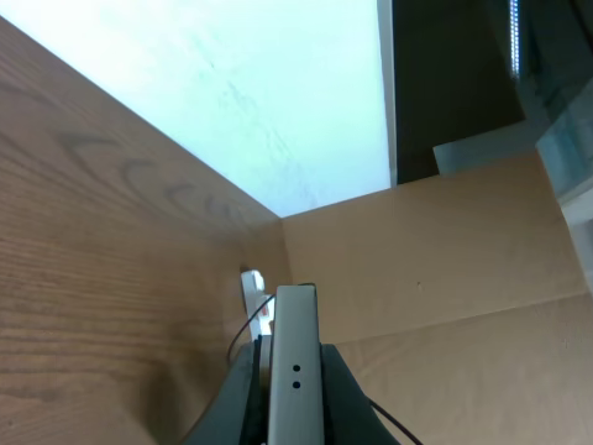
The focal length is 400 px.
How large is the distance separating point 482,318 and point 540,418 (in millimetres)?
270

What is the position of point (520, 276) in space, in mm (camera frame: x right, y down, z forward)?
(595, 143, 1053)

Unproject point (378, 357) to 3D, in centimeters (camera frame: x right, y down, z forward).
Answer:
(23.0, 37.8, 111.8)

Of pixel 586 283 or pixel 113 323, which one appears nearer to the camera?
pixel 113 323

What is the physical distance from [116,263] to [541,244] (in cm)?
104.1

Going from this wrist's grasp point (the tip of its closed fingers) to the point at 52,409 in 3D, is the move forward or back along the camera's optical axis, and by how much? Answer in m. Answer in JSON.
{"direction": "forward", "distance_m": 0.233}

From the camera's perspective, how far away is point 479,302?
1071 mm

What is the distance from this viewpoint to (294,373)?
7.8cm

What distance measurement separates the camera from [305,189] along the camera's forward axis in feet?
3.48

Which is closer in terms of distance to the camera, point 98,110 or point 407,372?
point 98,110

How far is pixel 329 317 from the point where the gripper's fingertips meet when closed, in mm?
1118

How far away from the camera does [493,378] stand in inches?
40.49

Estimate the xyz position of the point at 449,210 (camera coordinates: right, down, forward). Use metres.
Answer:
(0.435, -0.033, 1.137)

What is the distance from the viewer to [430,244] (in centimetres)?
113.6

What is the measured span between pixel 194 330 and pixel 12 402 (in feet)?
0.97

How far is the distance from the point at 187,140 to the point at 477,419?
0.98 metres

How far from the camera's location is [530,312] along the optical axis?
3.386 ft

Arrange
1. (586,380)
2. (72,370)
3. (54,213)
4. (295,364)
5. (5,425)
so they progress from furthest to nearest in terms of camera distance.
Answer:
(586,380) → (54,213) → (72,370) → (5,425) → (295,364)

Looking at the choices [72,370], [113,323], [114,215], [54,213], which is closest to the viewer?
[72,370]

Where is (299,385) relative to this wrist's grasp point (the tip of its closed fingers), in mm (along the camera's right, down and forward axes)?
(0, -2, -18)

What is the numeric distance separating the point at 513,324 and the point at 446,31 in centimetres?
79.5

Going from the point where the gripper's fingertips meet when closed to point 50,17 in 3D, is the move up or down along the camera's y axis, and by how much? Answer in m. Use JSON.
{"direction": "up", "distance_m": 0.235}

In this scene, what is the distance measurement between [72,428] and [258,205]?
0.79 metres

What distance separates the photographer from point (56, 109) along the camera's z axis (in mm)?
422

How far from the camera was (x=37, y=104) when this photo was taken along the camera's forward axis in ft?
1.31

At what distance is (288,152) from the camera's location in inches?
31.68

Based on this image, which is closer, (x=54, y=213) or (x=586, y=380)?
(x=54, y=213)
